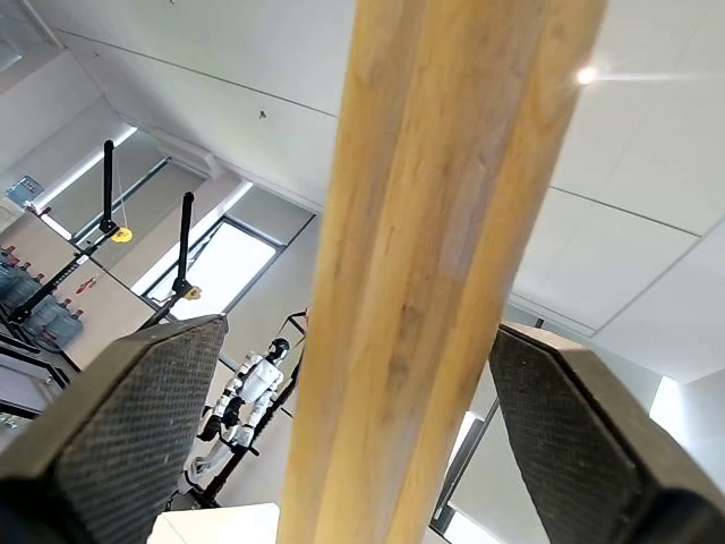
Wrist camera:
Relative to the camera, the stick at pixel (441, 227) sits at a depth of 5.3 cm.
The camera sees point (632, 526) at a depth of 4.6 cm.
The range from the camera to point (102, 355) is 7.2 cm.
